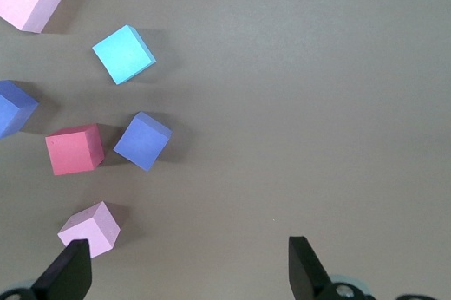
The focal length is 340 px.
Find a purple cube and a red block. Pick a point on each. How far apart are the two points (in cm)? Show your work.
Purple cube: at (145, 139), depth ≈ 48.6 cm
Red block: at (75, 150), depth ≈ 48.7 cm
Difference in the image plane ≈ 10.3 cm
Depth difference = 48.7 − 48.6 = 0.1 cm
Total distance = √(difference in the image plane² + depth difference²) = √(10.3² + 0.1²) = 10.3 cm
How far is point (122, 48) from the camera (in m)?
0.462
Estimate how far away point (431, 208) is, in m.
0.583
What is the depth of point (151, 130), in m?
0.484
